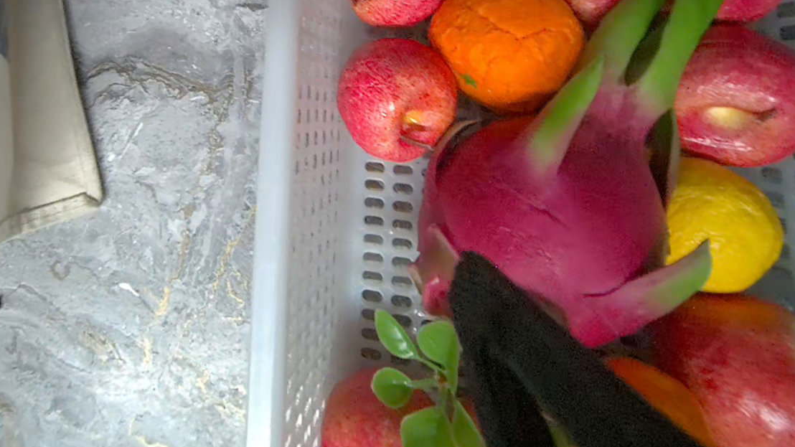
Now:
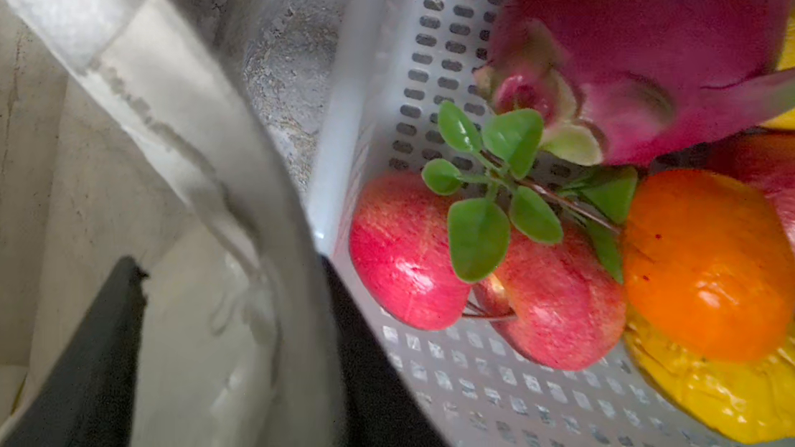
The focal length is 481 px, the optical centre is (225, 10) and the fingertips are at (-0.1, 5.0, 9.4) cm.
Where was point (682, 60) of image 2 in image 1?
[560, 271]
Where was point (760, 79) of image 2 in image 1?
[640, 279]
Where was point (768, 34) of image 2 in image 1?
[643, 227]
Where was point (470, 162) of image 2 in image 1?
[416, 365]
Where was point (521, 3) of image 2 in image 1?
[431, 200]
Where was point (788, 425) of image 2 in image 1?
out of view
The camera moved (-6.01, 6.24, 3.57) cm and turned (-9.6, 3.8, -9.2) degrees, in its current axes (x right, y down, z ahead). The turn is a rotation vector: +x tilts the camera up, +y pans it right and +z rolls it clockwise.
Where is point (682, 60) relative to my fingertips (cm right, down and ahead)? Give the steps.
Match in image 1: (560, 271)
Lens distortion: small
Without the rotation = (560, 271) rotated by (9.6, -3.8, 9.2) degrees = (458, 208)
Parallax in x = 458 - 682 = -224 px
Pixels from centre = 458 - 225 = 233 px
Depth = (focal length * move right - pixels from centre * move ahead) / parallax = (481 * (-6.01) - 233 * 3.57) / (-224) = (-2890.81 - 831.81) / (-224) = -3722.62 / (-224) = 16.6 cm
Right of the camera = (x - centre x) * depth / focal length = (682 - 225) * 16.6 / 481 = 15.8 cm
Down from the camera = (y - centre y) * depth / focal length = (60 - 10) * 16.6 / 481 = 1.7 cm
Offset = (right, down, depth) - fingertips = (15.8, 1.7, 16.6) - (-0.1, 5.0, 9.4) = (15.9, -3.3, 7.2) cm
Between the fingers? no
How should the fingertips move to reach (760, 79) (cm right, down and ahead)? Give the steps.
Match in image 1: (640, 279)
Lens distortion: small
Without the rotation = (640, 279) rotated by (9.6, -3.8, 9.2) degrees = (522, 223)
Parallax in x = 522 - 760 = -238 px
Pixels from centre = 522 - 225 = 297 px
Depth = (focal length * move right - pixels from centre * move ahead) / parallax = (481 * (-6.01) - 297 * 3.57) / (-238) = (-2890.81 - 1060.29) / (-238) = -3951.1 / (-238) = 16.6 cm
Right of the camera ≈ 18.5 cm
Down from the camera ≈ 2.2 cm
Offset = (right, down, depth) - fingertips = (18.5, 2.2, 16.6) - (-0.1, 5.0, 9.4) = (18.6, -2.8, 7.2) cm
Between the fingers? no
